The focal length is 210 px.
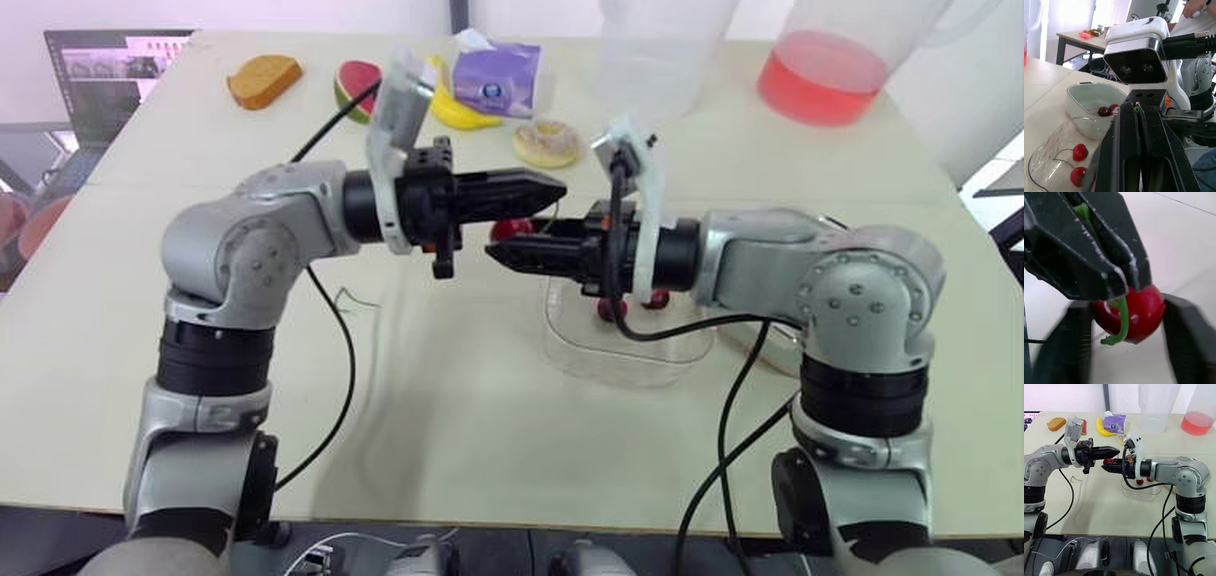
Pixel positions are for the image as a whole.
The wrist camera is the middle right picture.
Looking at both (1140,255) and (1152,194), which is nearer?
(1140,255)

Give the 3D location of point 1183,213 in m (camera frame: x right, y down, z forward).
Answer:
(0.103, -0.121, 0.336)

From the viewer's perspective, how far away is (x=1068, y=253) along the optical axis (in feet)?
0.197

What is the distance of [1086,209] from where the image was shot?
0.061 m

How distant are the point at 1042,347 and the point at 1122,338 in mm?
31

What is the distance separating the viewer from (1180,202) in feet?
1.187

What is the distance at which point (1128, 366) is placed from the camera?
18.0 centimetres

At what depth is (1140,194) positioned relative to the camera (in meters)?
0.443

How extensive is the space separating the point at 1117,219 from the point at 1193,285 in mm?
192

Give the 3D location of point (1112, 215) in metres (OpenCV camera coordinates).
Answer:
(-0.002, -0.022, 0.061)

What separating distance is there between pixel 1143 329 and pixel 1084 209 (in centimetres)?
4.7

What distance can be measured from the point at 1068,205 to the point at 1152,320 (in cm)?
4.9

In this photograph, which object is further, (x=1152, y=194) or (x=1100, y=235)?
(x=1152, y=194)

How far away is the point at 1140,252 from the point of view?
6.0cm

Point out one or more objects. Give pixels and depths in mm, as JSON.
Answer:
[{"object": "red cherry", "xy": [1144, 310], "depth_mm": 76}, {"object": "green stem", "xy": [1123, 312], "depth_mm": 75}]

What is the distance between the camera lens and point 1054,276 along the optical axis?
7.4cm

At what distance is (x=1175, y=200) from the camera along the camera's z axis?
37.4 centimetres
